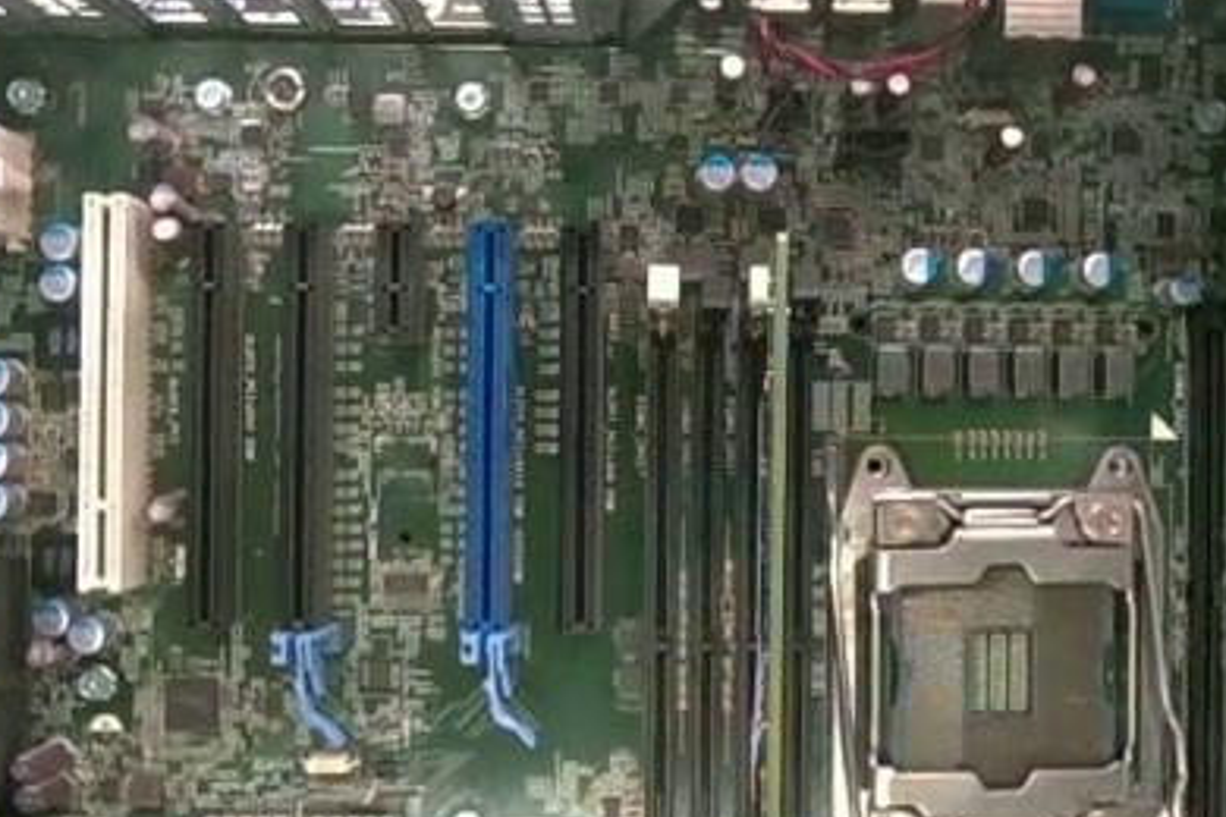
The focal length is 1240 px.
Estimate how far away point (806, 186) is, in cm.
28.6
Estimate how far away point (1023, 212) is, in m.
0.287
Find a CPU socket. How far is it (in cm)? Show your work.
Position in the image: (1007, 721)
Edges: (837, 670), (1167, 670)
Span in the image = 1167 - 837 = 330 px
True span ≈ 7.7 cm
Depth = focal length × true span / span in the image = 1240 × 7.7 / 330 = 28.9 cm
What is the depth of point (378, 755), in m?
0.280
